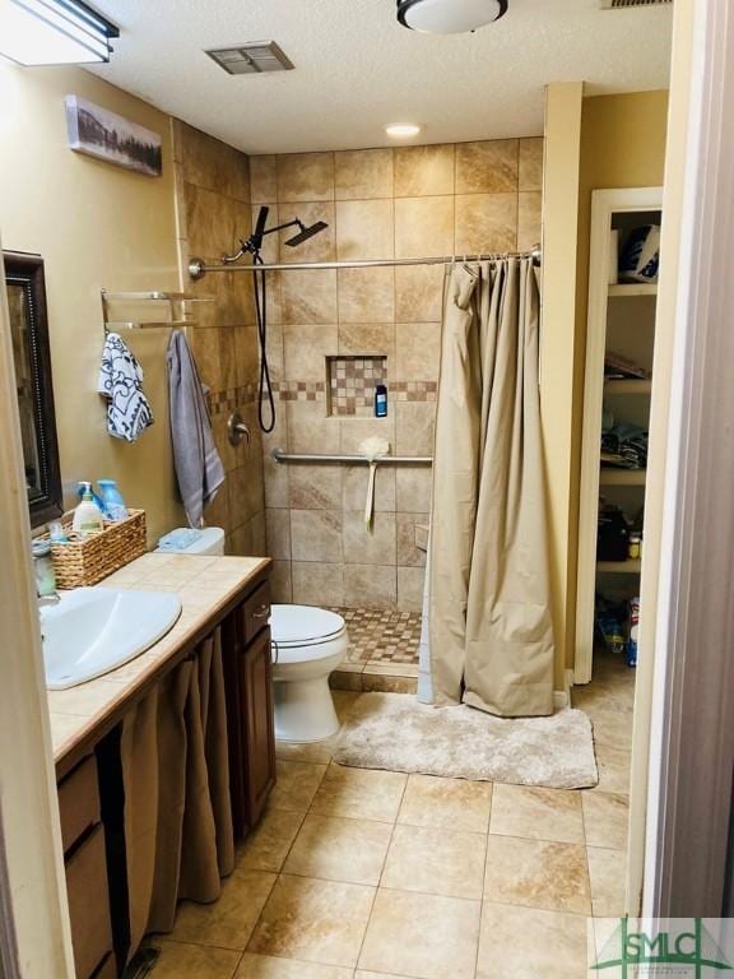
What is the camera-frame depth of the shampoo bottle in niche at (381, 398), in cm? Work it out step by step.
Edges: (380, 383), (380, 418)
Actual span across the line of sight ≈ 17.6 cm
Span in pixels = 418 − 383 = 35 px
Focal length ≈ 820 px
Distance = focal length × actual span ÷ span in pixels = 820 × 17.6 ÷ 35 = 412.3 cm
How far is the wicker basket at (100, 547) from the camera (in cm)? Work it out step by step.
Edges: (51, 560), (147, 540)
Actual span across the line of sight ≈ 29.5 cm
Span in pixels = √((147 − 51)² + (560 − 540)²) = 98 px
Distance = focal length × actual span ÷ span in pixels = 820 × 29.5 ÷ 98 = 246.8 cm
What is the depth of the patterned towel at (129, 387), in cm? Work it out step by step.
Edges: (109, 332), (134, 442)
Actual span across the line of sight ≈ 36.6 cm
Span in pixels = √((134 − 109)² + (442 − 332)²) = 113 px
Distance = focal length × actual span ÷ span in pixels = 820 × 36.6 ÷ 113 = 265.6 cm
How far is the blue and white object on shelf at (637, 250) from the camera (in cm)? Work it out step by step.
Edges: (639, 226), (639, 283)
Actual span across the line of sight ≈ 23.2 cm
Span in pixels = 283 − 226 = 57 px
Distance = focal length × actual span ÷ span in pixels = 820 × 23.2 ÷ 57 = 333.8 cm
